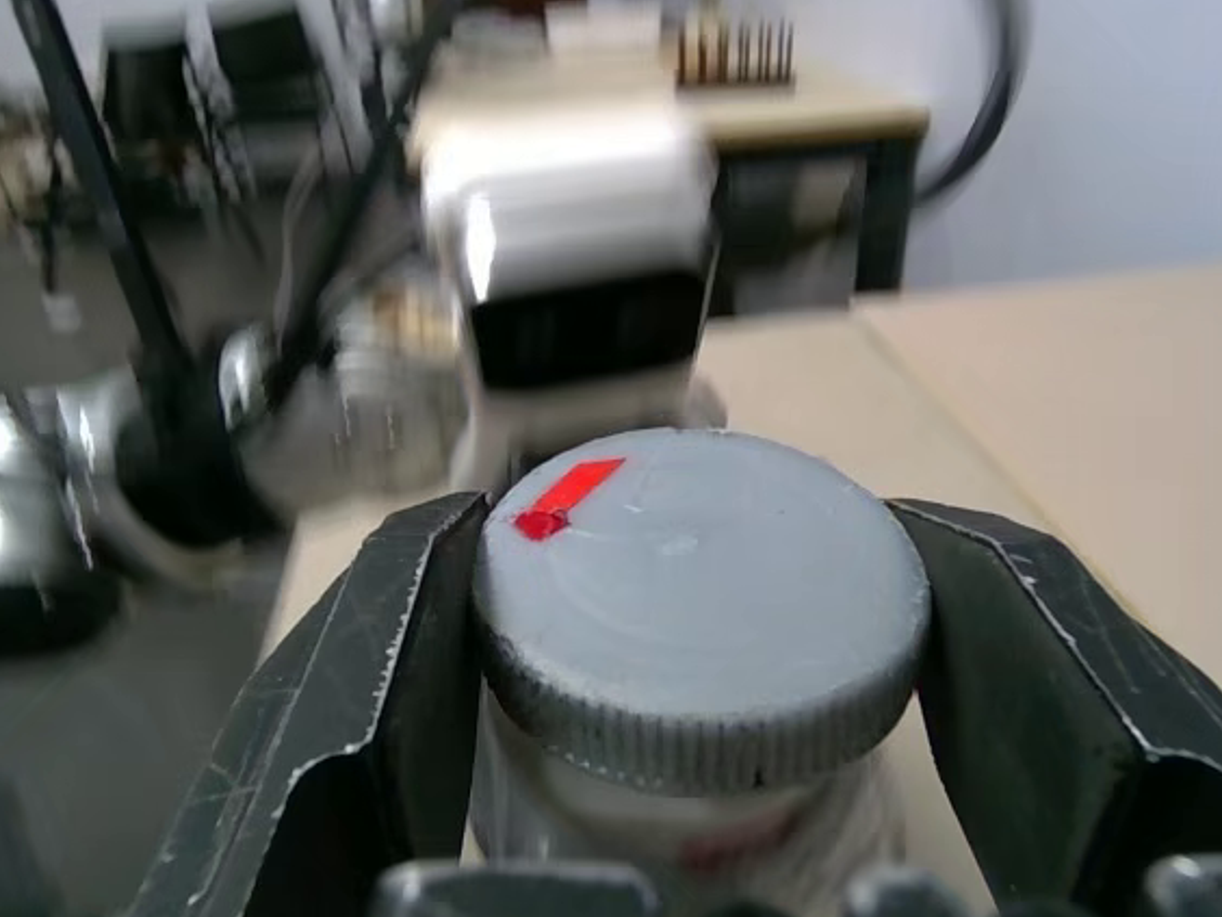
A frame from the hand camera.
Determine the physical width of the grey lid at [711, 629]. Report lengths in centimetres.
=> 4.4 centimetres
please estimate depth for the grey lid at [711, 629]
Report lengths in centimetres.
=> 8.1 centimetres
